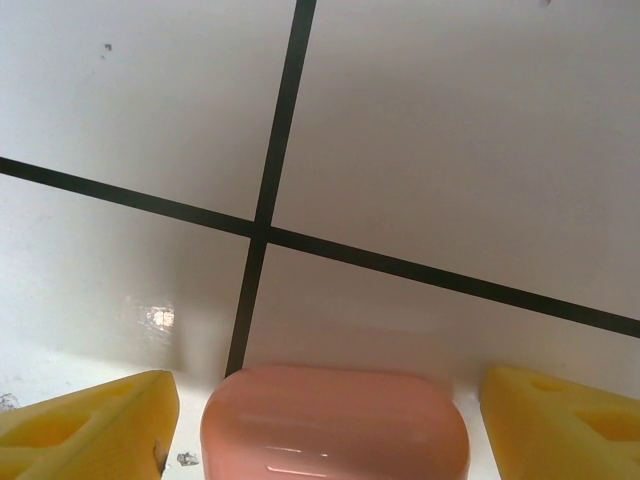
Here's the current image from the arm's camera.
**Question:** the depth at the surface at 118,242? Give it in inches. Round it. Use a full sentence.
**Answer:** The range from the camera to the surface at 118,242 is 4in.

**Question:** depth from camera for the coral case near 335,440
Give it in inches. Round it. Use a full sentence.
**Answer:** Measured from the camera, the coral case near 335,440 is 3in away.

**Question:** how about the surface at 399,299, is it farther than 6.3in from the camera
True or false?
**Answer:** false

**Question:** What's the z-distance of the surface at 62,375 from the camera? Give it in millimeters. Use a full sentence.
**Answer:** Along the camera's viewing axis, the surface at 62,375 is 108mm out.

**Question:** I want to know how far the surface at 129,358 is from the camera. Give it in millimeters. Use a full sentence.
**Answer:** The surface at 129,358 appears at a camera distance of 104mm.

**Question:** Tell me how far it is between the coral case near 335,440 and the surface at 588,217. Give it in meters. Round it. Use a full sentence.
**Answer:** A string stretched from the coral case near 335,440 to the surface at 588,217 would measure 0.07m.

